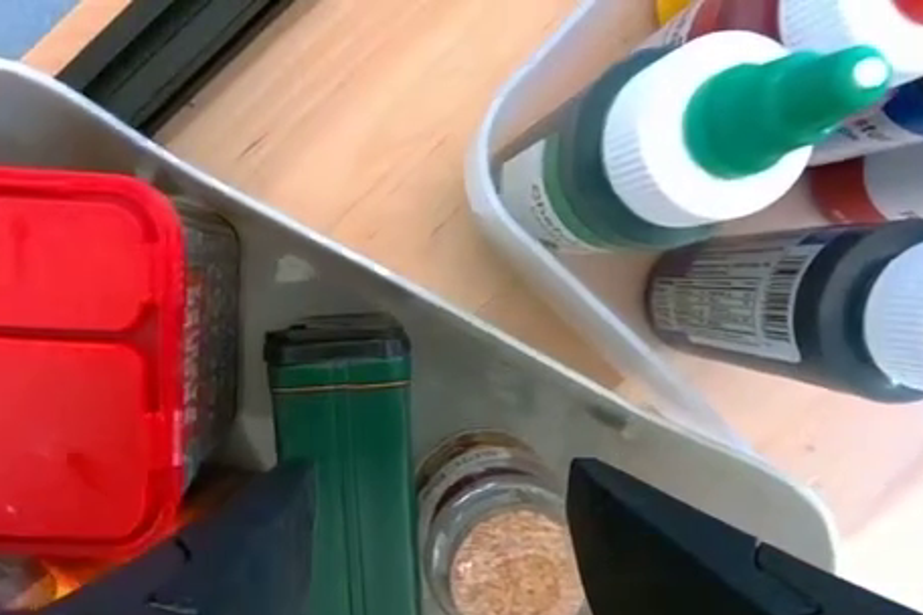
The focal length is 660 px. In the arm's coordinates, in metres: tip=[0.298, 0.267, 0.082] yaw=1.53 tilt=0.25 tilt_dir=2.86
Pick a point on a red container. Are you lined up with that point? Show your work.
Red container: pixel (31, 253)
Spot straight below the gripper: (420, 446)
Error right in the image: about -0.065 m
Error up in the image: about 0.037 m
Image right, in the arm's axes = (cos(yaw), sin(yaw)) = (cos(1.53), sin(1.53)) = (0.041, 0.999)
Image up, in the arm's axes = (-sin(yaw), cos(yaw)) = (-0.999, 0.041)
Move = error right * image right + error up * image up = -0.065 * (0.041, 0.999) + 0.037 * (-0.999, 0.041) = (-0.040, -0.063) m
Target = tip + move = (0.298, 0.267) + (-0.040, -0.063) = (0.258, 0.204) m
Distance to move = sqrt((-0.040)^2 + (-0.063)^2) = 0.075 m
Lined up (within 0.02 m)? 0.075 >= 0.02, so no
